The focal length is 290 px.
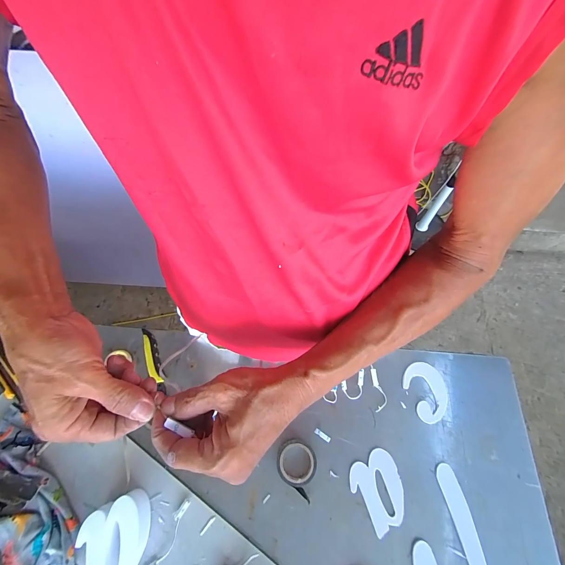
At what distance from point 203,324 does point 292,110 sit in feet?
0.78

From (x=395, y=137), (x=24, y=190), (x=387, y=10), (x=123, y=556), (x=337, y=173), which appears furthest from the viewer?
(x=123, y=556)

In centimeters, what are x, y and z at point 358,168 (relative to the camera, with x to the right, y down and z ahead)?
(5.0, -7.6, 19.1)

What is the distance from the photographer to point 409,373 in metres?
0.47

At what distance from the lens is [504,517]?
0.39 m

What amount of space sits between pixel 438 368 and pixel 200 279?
1.404 feet

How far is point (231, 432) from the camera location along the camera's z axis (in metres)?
0.22

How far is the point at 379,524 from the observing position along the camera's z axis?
1.282 ft

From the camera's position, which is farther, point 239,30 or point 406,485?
point 406,485

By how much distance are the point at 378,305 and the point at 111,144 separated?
25.8 centimetres

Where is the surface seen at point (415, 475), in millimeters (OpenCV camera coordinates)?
(191, 276, 411)

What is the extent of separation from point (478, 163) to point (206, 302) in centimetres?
25.2

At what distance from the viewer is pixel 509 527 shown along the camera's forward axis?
38.8 centimetres

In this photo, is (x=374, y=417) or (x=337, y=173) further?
(x=374, y=417)

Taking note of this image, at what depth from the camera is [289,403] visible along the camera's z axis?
0.24m

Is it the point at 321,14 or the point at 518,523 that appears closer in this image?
the point at 321,14

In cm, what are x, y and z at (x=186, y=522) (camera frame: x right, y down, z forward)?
(-13.0, 32.5, 38.9)

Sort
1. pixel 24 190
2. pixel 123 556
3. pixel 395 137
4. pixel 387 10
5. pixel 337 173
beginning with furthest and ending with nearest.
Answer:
pixel 123 556 → pixel 24 190 → pixel 337 173 → pixel 395 137 → pixel 387 10

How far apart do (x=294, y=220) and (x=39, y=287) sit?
8.67 inches

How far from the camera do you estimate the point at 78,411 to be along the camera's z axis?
0.23 m

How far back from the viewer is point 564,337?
1.25 m

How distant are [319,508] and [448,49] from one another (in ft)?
1.64

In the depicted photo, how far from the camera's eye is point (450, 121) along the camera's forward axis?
0.570ft
